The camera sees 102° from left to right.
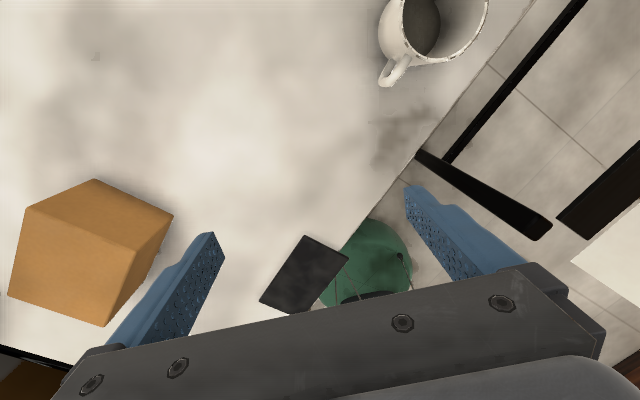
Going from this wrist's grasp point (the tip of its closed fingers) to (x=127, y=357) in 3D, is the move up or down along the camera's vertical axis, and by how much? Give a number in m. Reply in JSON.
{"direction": "down", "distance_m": 0.025}

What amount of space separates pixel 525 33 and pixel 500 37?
3.399 feet

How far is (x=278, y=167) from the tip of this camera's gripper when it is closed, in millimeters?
276

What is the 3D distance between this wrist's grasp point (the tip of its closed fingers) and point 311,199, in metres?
0.286

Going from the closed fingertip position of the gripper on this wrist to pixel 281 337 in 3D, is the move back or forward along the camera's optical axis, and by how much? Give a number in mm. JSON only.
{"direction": "back", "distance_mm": 93}

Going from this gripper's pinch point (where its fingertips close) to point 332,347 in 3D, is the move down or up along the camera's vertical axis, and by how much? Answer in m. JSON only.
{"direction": "down", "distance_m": 0.016}

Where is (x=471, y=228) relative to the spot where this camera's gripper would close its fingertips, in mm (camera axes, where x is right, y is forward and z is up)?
(63, -54, 3)

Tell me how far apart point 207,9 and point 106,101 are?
0.629ft

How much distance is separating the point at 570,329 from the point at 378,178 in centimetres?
38.9

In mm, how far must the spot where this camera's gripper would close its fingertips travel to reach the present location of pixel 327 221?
306

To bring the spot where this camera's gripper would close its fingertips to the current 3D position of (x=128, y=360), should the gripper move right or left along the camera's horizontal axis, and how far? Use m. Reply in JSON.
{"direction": "left", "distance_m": 0.041}

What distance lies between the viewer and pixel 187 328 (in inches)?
4.32

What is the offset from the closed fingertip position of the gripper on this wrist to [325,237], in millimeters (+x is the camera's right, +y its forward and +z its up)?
(16, 317, -54)

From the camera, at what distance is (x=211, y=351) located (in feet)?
0.195

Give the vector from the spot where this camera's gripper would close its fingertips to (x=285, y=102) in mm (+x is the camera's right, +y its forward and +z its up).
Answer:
(-44, 222, 155)

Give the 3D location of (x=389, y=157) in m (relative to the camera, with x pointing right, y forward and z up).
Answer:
(0.111, 0.414, 0.068)

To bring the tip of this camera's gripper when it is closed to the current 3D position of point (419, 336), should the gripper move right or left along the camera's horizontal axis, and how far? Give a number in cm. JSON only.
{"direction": "right", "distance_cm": 2.5}

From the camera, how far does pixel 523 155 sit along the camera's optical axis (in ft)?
4.180

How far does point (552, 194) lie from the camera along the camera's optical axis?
136.8cm

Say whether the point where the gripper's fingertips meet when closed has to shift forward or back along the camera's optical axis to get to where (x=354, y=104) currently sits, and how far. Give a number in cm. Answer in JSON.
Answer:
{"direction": "forward", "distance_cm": 22.7}
